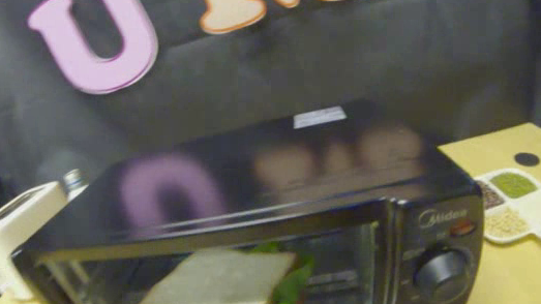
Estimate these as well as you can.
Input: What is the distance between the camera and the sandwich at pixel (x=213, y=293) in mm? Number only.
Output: 227
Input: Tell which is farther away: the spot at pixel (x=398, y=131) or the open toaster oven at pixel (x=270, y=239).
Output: spot at pixel (x=398, y=131)
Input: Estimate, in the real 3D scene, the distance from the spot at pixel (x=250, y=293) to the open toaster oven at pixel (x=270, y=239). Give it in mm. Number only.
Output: 81
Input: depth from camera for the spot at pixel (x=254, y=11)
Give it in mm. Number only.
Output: 578
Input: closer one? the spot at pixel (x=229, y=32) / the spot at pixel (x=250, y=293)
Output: spot at pixel (x=250, y=293)
